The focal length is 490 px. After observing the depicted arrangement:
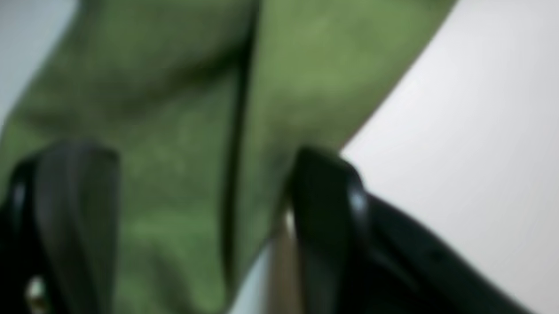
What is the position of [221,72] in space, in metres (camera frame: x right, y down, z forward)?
(-0.015, -0.021, 0.127)

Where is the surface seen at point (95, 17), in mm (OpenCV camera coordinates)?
(-45, -34, 119)

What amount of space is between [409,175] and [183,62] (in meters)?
0.06

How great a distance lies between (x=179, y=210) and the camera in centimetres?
11.8

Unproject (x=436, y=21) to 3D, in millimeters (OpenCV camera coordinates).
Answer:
(42, -36, 146)

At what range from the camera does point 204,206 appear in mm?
120

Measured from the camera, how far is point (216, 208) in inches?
4.74

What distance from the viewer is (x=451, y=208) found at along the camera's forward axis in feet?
0.42

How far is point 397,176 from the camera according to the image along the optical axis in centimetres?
13.2

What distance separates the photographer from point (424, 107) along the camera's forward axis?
0.14m

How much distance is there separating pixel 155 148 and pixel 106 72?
0.02 m

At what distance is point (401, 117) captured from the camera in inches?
5.38

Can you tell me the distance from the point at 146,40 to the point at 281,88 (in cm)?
3.4

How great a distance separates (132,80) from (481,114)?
3.51 inches

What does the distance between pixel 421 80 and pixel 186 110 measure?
0.06m

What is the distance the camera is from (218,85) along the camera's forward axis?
12.7 centimetres

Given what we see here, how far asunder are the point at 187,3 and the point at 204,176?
0.139ft

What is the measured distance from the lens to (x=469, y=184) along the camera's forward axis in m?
0.13
